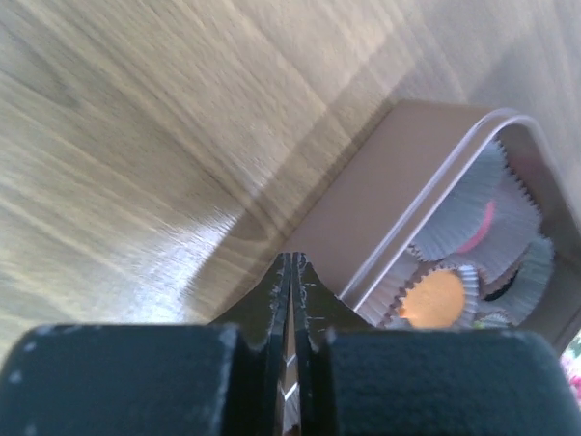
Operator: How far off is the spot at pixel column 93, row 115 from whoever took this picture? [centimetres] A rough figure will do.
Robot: 13 centimetres
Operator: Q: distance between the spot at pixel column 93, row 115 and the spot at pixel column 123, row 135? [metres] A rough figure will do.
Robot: 0.01 metres
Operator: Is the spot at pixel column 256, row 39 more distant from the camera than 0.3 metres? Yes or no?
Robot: No
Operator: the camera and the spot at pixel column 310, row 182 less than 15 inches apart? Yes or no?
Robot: Yes
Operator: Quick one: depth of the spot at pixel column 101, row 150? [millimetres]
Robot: 138 millimetres
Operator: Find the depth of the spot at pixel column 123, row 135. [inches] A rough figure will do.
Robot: 5 inches
